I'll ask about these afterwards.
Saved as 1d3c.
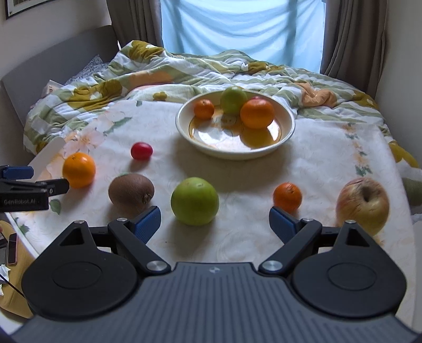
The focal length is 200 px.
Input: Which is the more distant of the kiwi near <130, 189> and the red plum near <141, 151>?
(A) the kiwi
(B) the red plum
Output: (B) the red plum
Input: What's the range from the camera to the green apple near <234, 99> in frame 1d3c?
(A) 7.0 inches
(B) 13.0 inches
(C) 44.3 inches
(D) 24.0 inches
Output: (B) 13.0 inches
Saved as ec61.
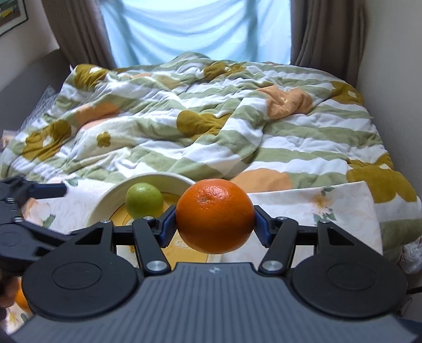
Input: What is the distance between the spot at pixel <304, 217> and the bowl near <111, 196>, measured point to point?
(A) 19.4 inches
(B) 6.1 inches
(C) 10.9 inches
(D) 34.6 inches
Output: (C) 10.9 inches
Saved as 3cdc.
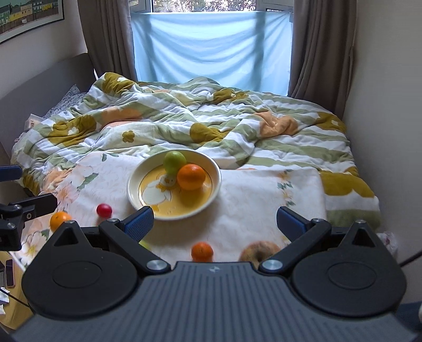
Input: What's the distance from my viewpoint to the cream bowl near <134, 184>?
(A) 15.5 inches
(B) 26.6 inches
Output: (A) 15.5 inches
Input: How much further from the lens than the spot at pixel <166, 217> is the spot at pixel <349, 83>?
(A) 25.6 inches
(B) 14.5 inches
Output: (A) 25.6 inches
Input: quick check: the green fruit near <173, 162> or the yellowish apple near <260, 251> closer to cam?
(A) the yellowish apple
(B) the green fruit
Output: (A) the yellowish apple
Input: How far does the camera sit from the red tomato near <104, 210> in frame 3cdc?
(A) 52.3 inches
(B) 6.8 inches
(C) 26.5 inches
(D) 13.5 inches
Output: (D) 13.5 inches
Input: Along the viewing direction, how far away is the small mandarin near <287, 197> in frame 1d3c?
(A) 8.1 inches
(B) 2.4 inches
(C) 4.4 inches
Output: (A) 8.1 inches
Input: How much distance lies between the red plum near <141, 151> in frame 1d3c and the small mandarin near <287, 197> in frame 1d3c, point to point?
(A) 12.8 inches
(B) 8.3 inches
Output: (B) 8.3 inches
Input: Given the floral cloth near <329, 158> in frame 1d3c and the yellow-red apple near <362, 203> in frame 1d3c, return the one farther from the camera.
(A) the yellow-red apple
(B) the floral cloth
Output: (B) the floral cloth
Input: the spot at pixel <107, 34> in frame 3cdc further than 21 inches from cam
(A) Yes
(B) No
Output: (A) Yes
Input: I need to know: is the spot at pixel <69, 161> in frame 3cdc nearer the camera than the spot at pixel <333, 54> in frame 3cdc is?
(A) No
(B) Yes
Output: (B) Yes
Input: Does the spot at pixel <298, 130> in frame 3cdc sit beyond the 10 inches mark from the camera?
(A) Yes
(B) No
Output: (A) Yes
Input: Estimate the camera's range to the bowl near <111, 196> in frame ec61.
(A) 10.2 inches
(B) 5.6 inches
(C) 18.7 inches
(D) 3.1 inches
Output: (A) 10.2 inches
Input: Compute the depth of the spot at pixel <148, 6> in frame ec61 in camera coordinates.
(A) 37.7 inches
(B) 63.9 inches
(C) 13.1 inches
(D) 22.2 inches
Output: (A) 37.7 inches
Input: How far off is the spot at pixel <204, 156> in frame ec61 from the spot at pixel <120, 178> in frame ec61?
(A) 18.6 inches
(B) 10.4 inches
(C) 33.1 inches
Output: (B) 10.4 inches
